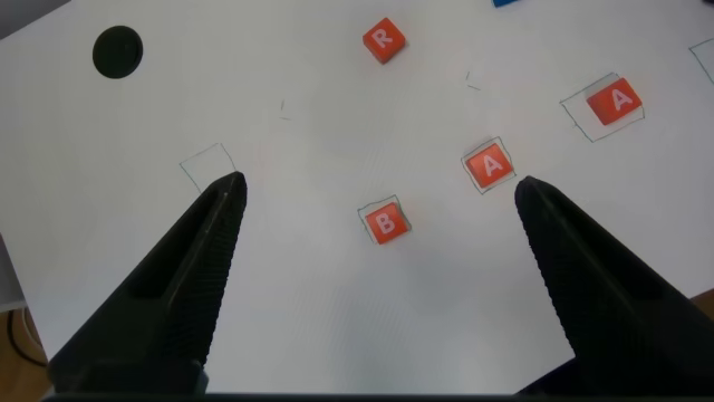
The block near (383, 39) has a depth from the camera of 34.0 centimetres.
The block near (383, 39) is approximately 3.3 centimetres in width.
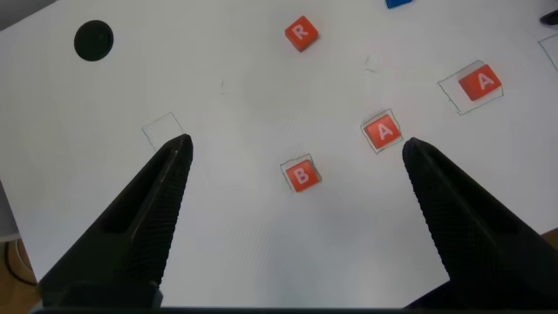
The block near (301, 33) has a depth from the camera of 34.2 centimetres.
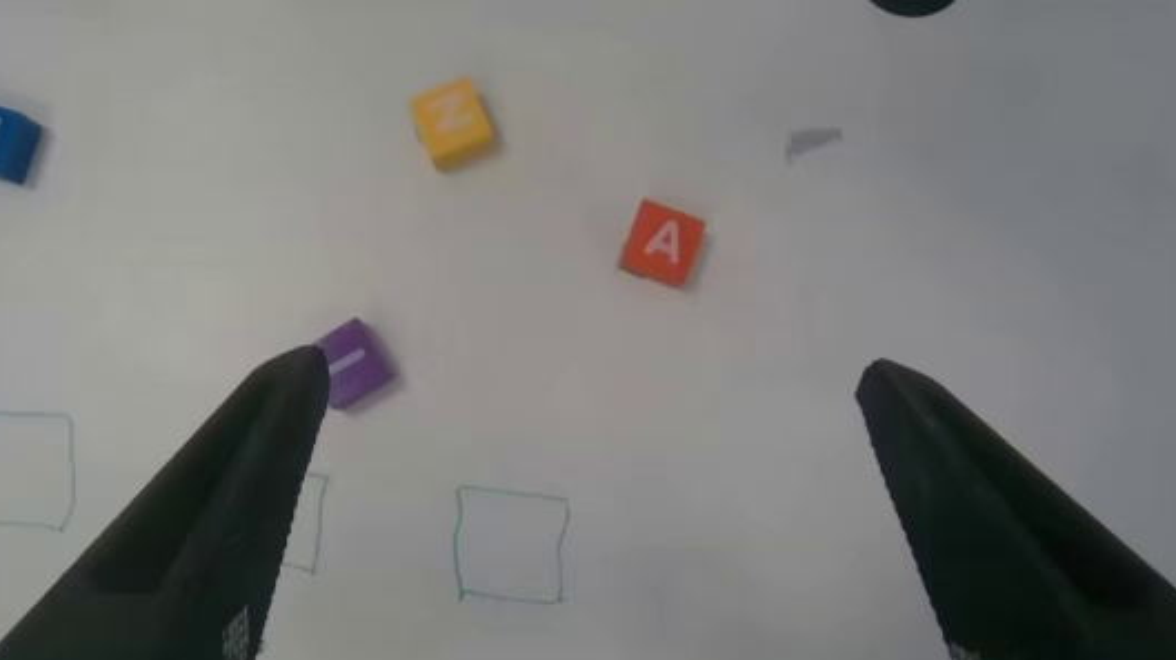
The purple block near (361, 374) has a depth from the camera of 31.3 centimetres.
